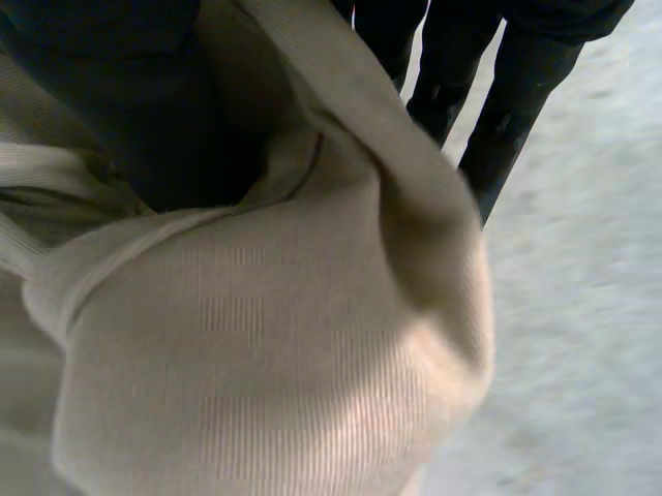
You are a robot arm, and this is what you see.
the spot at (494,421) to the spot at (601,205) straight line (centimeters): 30.8
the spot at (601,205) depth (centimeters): 52.1
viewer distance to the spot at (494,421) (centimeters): 50.7
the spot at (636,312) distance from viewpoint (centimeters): 49.1
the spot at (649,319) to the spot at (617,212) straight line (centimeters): 13.7
